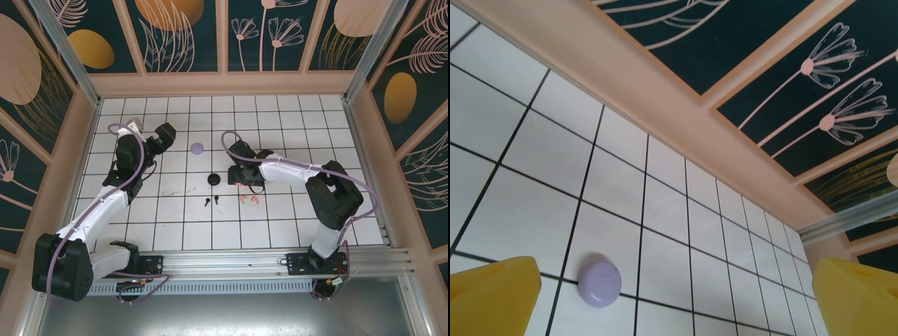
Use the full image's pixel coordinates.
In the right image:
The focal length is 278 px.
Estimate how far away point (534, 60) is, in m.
0.417
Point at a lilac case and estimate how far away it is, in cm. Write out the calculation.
Location: (599, 283)
Opposite edges: (579, 294), (620, 274)
Size in the image = sqrt((620 - 579)^2 + (294 - 274)^2) = 46 px
True size: about 4.7 cm
Distance from the camera = focal length * true size / size in the image = 278 * 4.7 / 46 = 28.4 cm
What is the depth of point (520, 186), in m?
0.305
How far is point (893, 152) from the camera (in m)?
0.630
